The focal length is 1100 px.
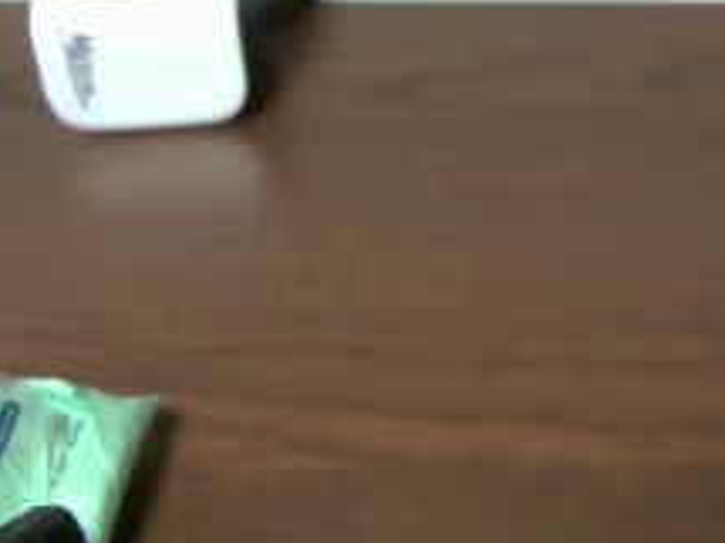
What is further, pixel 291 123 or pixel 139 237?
pixel 291 123

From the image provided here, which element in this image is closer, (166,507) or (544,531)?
(544,531)

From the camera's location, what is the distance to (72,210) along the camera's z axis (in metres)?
0.48

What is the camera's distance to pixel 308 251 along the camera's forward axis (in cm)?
42.9

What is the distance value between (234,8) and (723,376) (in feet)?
0.87

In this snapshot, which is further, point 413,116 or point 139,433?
point 413,116

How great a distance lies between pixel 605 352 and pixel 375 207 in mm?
129

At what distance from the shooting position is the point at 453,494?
1.049ft

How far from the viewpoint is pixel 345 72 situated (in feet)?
1.80

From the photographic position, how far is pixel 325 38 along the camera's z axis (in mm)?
584

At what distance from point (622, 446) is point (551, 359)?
0.05 metres

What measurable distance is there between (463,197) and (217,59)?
12.7cm

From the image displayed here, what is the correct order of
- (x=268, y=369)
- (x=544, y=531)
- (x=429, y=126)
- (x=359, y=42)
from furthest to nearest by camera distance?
(x=359, y=42)
(x=429, y=126)
(x=268, y=369)
(x=544, y=531)

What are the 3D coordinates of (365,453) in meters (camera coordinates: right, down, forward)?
(0.003, 0.054, 0.340)

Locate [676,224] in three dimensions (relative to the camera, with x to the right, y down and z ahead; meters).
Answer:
(0.119, -0.018, 0.406)

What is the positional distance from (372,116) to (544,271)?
14.7cm

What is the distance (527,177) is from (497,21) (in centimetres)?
15.7

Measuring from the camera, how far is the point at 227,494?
337 mm

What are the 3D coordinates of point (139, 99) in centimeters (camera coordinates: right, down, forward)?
(-9.2, -7.5, 50.6)

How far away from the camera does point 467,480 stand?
0.32m

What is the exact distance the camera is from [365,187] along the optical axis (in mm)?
461

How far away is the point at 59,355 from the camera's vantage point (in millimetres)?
404

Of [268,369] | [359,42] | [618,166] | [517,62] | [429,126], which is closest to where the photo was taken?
[268,369]
